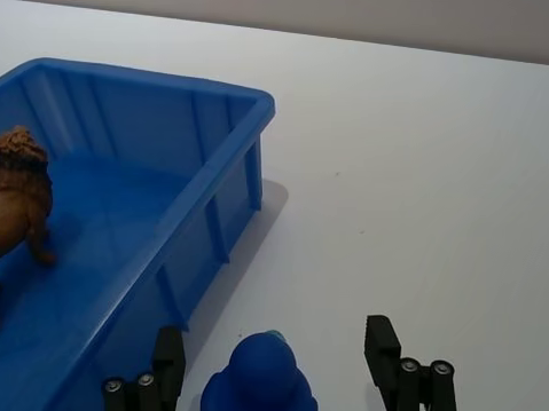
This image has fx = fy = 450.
The little blue toy at pixel (259, 392) appears at a camera distance of 6.4 inches.
From the lens, the point at (464, 401) is about 8.0 inches away.
Seen from the camera, the point at (18, 23) lies at a depth of 20.9 inches.
For the point at (208, 109) versus the point at (24, 363), the deeper object is the point at (208, 109).
